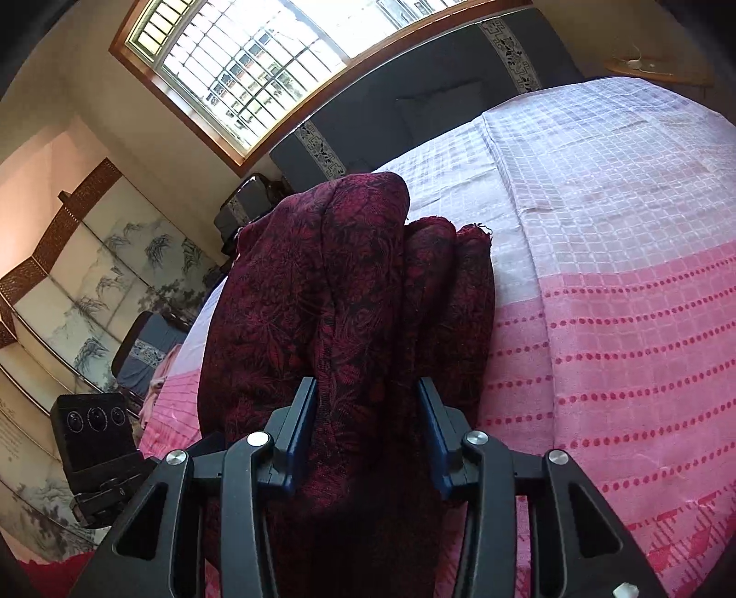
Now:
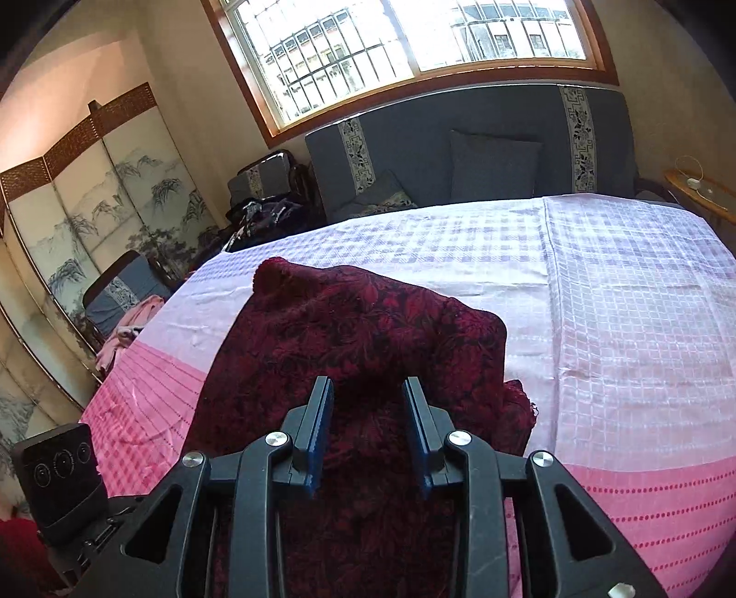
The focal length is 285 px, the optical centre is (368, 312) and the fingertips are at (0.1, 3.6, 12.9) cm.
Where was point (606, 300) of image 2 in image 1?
[553, 158]
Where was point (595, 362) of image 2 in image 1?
[555, 199]
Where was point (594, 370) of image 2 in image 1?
[555, 204]
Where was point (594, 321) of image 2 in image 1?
[545, 174]
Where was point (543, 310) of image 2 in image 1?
[497, 186]
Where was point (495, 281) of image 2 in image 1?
[450, 184]
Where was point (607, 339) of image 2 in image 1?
[563, 182]
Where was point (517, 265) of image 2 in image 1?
[467, 167]
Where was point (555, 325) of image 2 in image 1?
[508, 188]
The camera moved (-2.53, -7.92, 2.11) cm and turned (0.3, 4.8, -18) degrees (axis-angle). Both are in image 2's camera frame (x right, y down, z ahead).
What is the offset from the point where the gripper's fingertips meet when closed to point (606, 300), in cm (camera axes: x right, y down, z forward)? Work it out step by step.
Match in image 1: (553, 158)
Lens distortion: too large to triangulate
Depth by eye ≈ 20.1 cm
Right of the camera ≈ 22.7 cm
Down from the camera ≈ -1.2 cm
From the fingertips = (right, down, depth) - fingertips = (22.7, -1.2, 20.1) - (0.1, 3.6, 12.9) = (22.6, -4.8, 7.2) cm
Would closing now pinch that exact spot? no
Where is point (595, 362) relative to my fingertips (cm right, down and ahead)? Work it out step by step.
Match in image 1: (555, 199)
Lens distortion: too large to triangulate
Depth by eye ≈ 16.6 cm
Right of the camera ≈ 17.6 cm
Down from the camera ≈ 3.8 cm
From the fingertips = (right, down, depth) - fingertips = (17.6, 3.8, 16.6) - (0.1, 3.6, 12.9) = (17.5, 0.2, 3.7) cm
Would closing now pinch that exact spot? no
